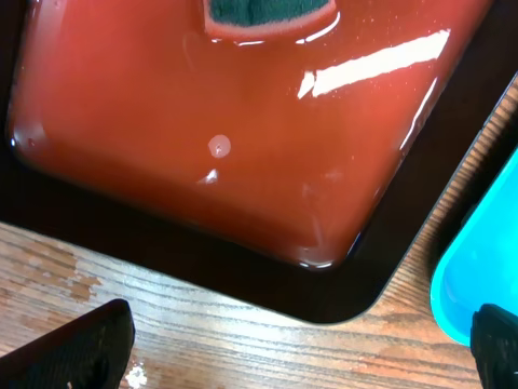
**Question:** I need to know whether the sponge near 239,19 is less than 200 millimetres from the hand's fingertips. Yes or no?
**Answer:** yes

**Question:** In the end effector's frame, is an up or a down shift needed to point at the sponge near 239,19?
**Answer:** up

